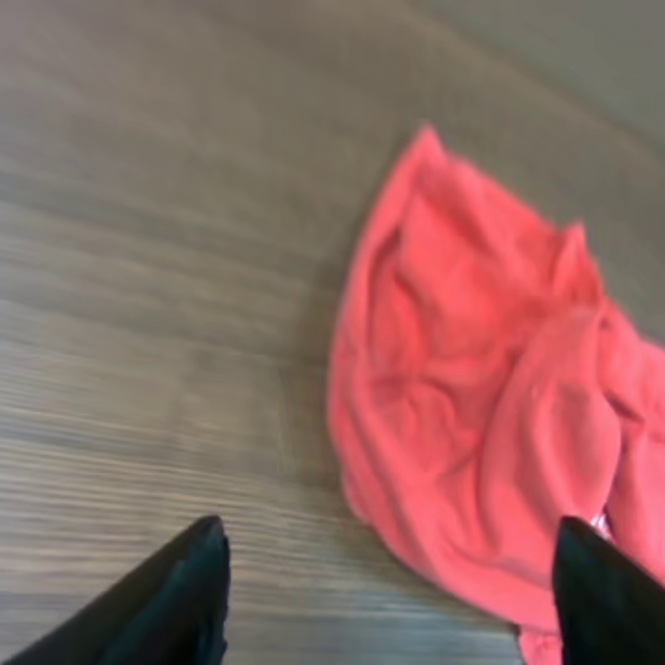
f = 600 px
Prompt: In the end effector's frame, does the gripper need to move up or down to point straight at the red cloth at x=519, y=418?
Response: down

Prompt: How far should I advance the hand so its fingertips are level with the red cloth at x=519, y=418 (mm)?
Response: approximately 147mm

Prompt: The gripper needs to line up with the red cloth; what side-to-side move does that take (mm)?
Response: 54mm right

